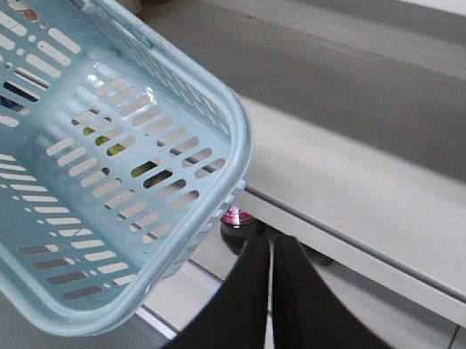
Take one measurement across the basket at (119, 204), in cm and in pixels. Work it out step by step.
Physical size ≈ 23.1 cm
Edge pixels: (119, 5), (119, 323)
Apparent size = 323 - 5 = 318 px
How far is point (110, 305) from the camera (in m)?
0.279
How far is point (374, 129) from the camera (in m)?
0.588
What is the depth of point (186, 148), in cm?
46.1
